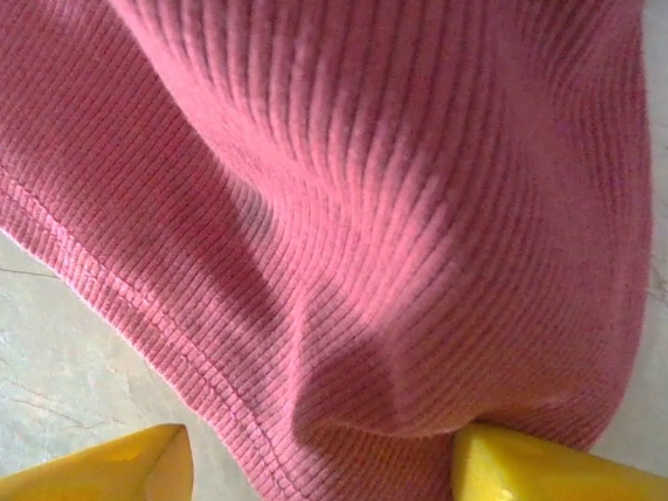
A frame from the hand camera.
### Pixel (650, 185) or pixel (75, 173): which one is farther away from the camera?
pixel (75, 173)

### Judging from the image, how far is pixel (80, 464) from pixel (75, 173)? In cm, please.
5.4

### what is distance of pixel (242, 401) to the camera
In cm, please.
10.3

